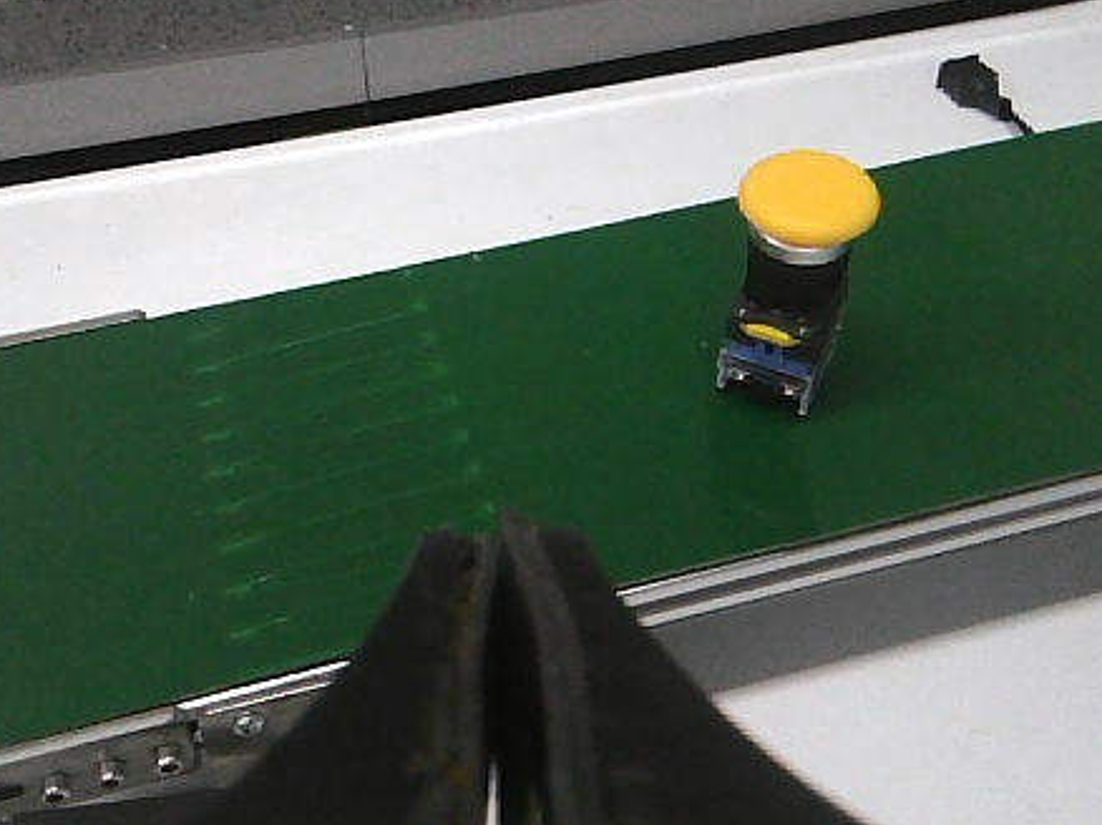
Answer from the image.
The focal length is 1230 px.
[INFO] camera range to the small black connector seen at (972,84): 59.9 centimeters
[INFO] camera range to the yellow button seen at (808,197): 31.7 centimeters
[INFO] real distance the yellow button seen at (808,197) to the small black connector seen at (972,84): 33.1 centimeters
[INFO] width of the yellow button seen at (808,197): 3.5 centimeters
